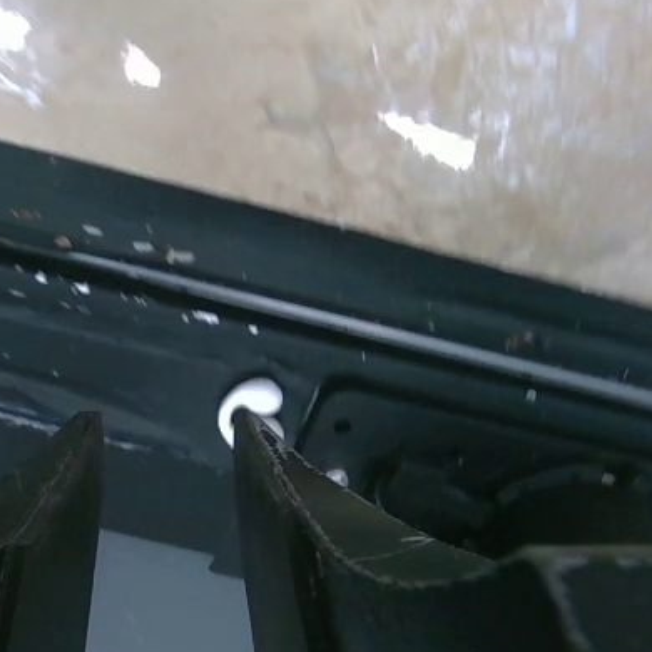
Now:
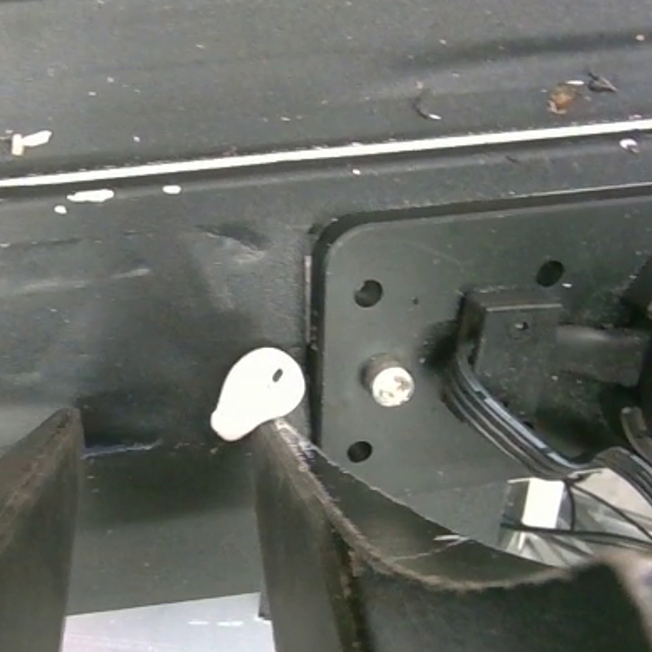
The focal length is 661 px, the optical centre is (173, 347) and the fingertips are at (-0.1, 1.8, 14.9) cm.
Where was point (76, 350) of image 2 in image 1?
[162, 390]
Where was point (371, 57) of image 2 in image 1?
[405, 280]
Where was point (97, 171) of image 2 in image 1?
[212, 287]
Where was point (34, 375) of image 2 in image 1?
[132, 394]
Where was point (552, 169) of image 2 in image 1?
[479, 394]
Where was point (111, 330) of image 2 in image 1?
[187, 388]
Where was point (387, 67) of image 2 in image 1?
[412, 288]
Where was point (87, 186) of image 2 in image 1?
[205, 306]
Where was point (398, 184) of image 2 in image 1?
[387, 371]
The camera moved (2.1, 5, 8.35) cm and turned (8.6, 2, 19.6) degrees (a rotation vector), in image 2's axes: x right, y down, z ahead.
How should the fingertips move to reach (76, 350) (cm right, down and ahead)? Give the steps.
Same point in image 1: (162, 390)
Lens distortion: small
With the camera's turn undone = (162, 390) rotated by (-8.6, -2, -19.6) degrees = (171, 495)
Parallax in y = 495 − 350 = 145 px
Pixels from centre = 495 − 347 = 148 px
Depth = (focal length × move down − pixels from centre × move ahead) ÷ parallax = (661 × 5 − 148 × 8.35) ÷ 145 = (3305 − 1235.8) ÷ 145 = 2069.2 ÷ 145 = 14.3 cm
Right of the camera = (x − centre x) × depth ÷ focal length = (76 − 173) × 14.3 ÷ 661 = -2.1 cm
Down from the camera = (y − centre y) × depth ÷ focal length = (350 − 347) × 14.3 ÷ 661 = 0.1 cm
Offset = (right, down, depth) − fingertips = (-2.1, 0.1, 14.3) − (-0.1, 1.8, 14.9) = (-2.0, -1.7, -0.6) cm
Between the fingers? maybe
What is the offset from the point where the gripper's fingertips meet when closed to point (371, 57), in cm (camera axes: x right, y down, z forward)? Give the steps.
Same point in image 1: (405, 280)
Lens distortion: small
With the camera's turn undone = (405, 280) rotated by (-8.6, -2, -19.6) degrees = (359, 309)
Parallax in y = 309 − 57 = 252 px
Pixels from centre = 309 − 347 = -38 px
Depth = (focal length × move down − pixels from centre × move ahead) ÷ parallax = (661 × 5 − (-38) × 8.35) ÷ 252 = (3305 − (-317.3)) ÷ 252 = 3622.3 ÷ 252 = 14.4 cm
Right of the camera = (x − centre x) × depth ÷ focal length = (371 − 173) × 14.4 ÷ 661 = 4.3 cm
Down from the camera = (y − centre y) × depth ÷ focal length = (57 − 347) × 14.4 ÷ 661 = -6.3 cm
Offset = (right, down, depth) − fingertips = (4.3, -6.3, 14.4) − (-0.1, 1.8, 14.9) = (4.4, -8.1, -0.5) cm
Between the fingers? no
